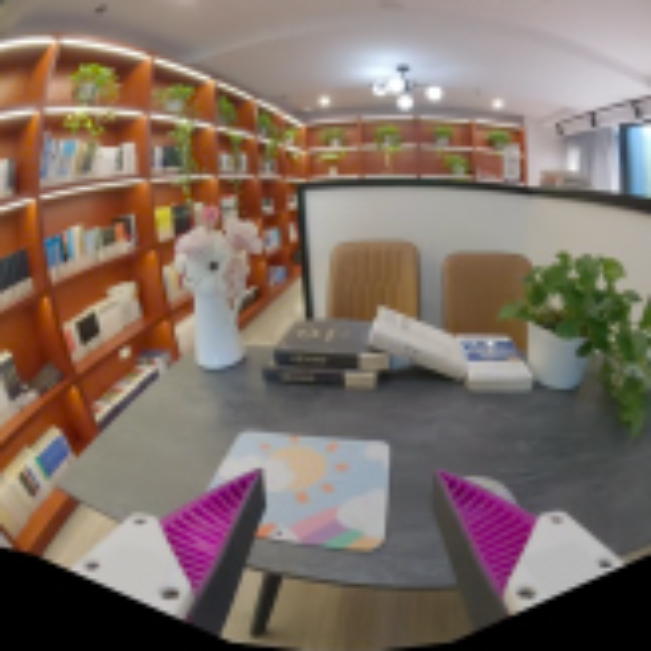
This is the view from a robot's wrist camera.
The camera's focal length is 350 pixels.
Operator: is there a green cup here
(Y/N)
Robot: N
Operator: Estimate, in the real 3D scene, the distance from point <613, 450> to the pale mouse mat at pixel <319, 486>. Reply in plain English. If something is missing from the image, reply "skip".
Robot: The pale mouse mat at pixel <319, 486> lies at a distance from point <613, 450> of about 49.9 cm.
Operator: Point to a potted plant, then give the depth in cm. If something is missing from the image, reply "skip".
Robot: <597, 315>, 43.9 cm
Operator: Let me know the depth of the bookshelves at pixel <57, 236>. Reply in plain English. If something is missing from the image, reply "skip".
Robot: In camera coordinates, the bookshelves at pixel <57, 236> has a depth of 128.8 cm.
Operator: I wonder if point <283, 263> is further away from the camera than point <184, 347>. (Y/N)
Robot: Y
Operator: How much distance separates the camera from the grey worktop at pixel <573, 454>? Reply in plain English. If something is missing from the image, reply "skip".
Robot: The grey worktop at pixel <573, 454> appears at a camera distance of 42.2 cm.
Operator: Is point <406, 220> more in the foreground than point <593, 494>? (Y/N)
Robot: N
